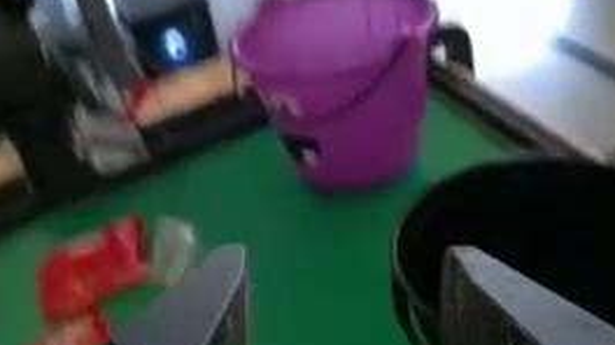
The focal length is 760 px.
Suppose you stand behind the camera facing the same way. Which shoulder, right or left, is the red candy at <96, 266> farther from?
right
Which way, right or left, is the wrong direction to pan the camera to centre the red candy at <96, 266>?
right
